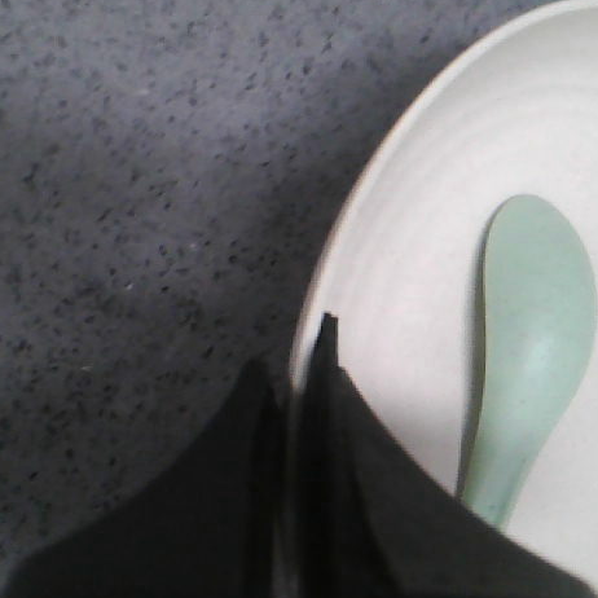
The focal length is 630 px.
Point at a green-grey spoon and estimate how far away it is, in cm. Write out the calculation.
Location: (530, 348)
Opposite edges: (518, 494), (546, 203)
Apparent size = √((546 - 518)² + (494 - 203)²) = 292 px
Actual size ≈ 8.6 cm
Depth = focal length × actual size / apparent size = 630 × 8.6 / 292 = 18.6 cm
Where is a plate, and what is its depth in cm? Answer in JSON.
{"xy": [430, 243], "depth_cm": 17.4}
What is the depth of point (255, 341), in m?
0.179
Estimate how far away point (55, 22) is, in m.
0.170
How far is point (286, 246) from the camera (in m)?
0.186
